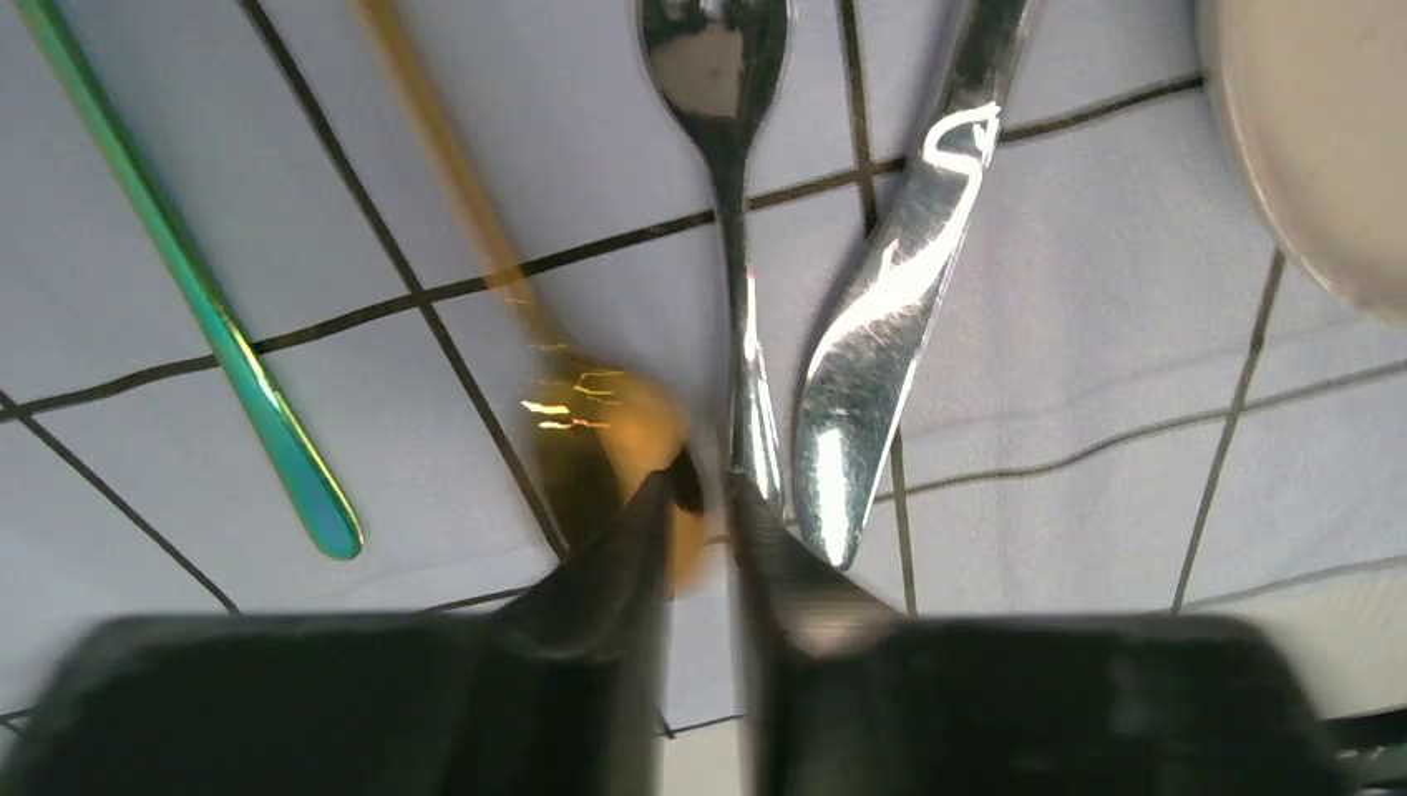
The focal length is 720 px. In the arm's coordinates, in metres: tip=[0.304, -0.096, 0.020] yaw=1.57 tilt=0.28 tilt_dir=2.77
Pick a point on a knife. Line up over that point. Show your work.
Knife: at (905, 282)
Going straight down, the gripper lands at: (695, 455)
Gap right in the picture: about 0.040 m
Gap up in the picture: about 0.040 m
Picture right, in the arm's axes = (cos(yaw), sin(yaw)) = (cos(1.57), sin(1.57)) = (0.001, 1.000)
Picture up, in the arm's axes = (-sin(yaw), cos(yaw)) = (-1.000, 0.001)
Move = gap right * picture right + gap up * picture up = 0.040 * (0.001, 1.000) + 0.040 * (-1.000, 0.001) = (-0.040, 0.040) m
Goal = tip + move = (0.304, -0.096) + (-0.040, 0.040) = (0.264, -0.056) m
Length of the move = sqrt((-0.040)^2 + 0.040^2) = 0.057 m
Lined up before moving (within 0.02 m)? 0.057 >= 0.02, so no
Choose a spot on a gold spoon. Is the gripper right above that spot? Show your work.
Gold spoon: at (581, 415)
Going straight down, the gripper lands at: (695, 455)
Gap right in the picture: about -0.024 m
Gap up in the picture: about 0.013 m
Picture right, in the arm's axes = (cos(yaw), sin(yaw)) = (cos(1.57), sin(1.57)) = (0.001, 1.000)
Picture up, in the arm's axes = (-sin(yaw), cos(yaw)) = (-1.000, 0.001)
Move = gap right * picture right + gap up * picture up = -0.024 * (0.001, 1.000) + 0.013 * (-1.000, 0.001) = (-0.013, -0.024) m
Goal = tip + move = (0.304, -0.096) + (-0.013, -0.024) = (0.291, -0.120) m
Length of the move = sqrt((-0.013)^2 + (-0.024)^2) = 0.027 m
Lined up (within 0.02 m)? 0.027 >= 0.02, so no
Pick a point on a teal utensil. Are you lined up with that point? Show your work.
Teal utensil: at (183, 282)
Going straight down, the gripper lands at: (695, 455)
Gap right in the picture: about -0.088 m
Gap up in the picture: about 0.047 m
Picture right, in the arm's axes = (cos(yaw), sin(yaw)) = (cos(1.57), sin(1.57)) = (0.001, 1.000)
Picture up, in the arm's axes = (-sin(yaw), cos(yaw)) = (-1.000, 0.001)
Move = gap right * picture right + gap up * picture up = -0.088 * (0.001, 1.000) + 0.047 * (-1.000, 0.001) = (-0.047, -0.088) m
Goal = tip + move = (0.304, -0.096) + (-0.047, -0.088) = (0.257, -0.184) m
Length of the move = sqrt((-0.047)^2 + (-0.088)^2) = 0.100 m
Lined up (within 0.02 m)? 0.100 >= 0.02, so no
